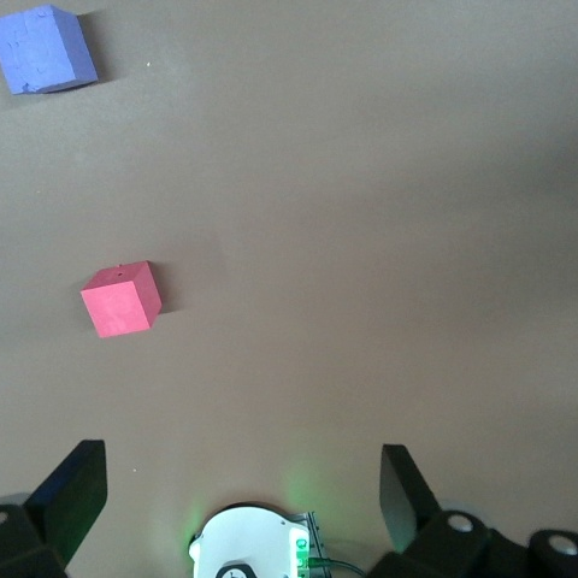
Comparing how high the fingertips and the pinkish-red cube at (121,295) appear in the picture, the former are lower.
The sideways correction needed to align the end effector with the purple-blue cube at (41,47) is 19 centimeters to the left.
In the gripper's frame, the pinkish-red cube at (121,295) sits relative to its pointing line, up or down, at 3 centimeters up.
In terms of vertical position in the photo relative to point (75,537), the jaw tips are further up.
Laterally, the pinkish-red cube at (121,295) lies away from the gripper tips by 15 centimeters to the left.
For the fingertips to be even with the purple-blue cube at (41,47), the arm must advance 26 centimeters.
